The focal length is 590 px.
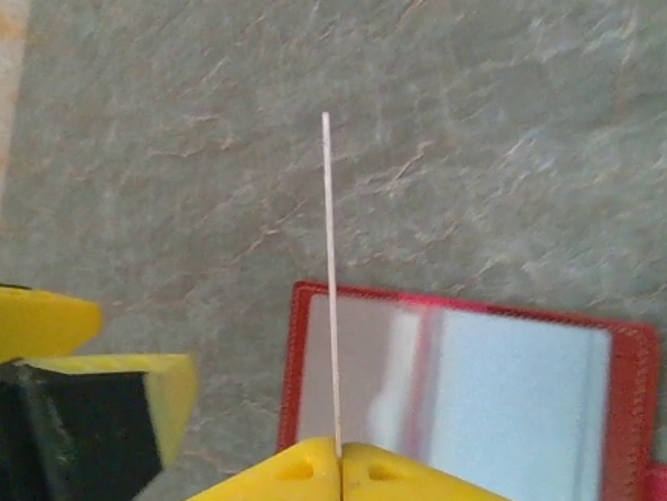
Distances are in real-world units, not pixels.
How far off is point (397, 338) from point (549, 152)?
0.095 m

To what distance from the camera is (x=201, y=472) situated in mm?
335

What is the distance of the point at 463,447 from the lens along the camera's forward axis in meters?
0.218

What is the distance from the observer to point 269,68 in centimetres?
32.8

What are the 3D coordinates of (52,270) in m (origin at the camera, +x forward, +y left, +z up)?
(0.512, 0.243, -0.017)

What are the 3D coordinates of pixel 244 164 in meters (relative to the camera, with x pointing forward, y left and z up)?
(0.336, 0.051, 0.049)

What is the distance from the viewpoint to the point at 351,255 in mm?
272

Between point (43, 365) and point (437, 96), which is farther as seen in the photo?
point (437, 96)

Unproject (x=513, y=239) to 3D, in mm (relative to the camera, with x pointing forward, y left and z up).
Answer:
(217, -66, 4)

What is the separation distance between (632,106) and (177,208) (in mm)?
274

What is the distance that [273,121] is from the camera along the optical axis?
0.321m

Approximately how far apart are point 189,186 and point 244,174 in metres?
0.054

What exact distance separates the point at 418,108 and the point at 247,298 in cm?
13.9

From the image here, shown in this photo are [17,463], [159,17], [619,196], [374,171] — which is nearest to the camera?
[17,463]

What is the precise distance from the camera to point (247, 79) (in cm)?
34.2

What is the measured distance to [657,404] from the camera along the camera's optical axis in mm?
178

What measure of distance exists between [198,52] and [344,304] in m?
0.211

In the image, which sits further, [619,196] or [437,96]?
[437,96]

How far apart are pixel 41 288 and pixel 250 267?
11.59 inches

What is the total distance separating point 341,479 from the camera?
77 mm

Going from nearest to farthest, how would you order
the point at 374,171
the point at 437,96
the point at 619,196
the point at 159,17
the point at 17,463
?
1. the point at 17,463
2. the point at 619,196
3. the point at 437,96
4. the point at 374,171
5. the point at 159,17

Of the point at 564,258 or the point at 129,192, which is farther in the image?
the point at 129,192

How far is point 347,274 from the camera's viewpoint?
272 mm
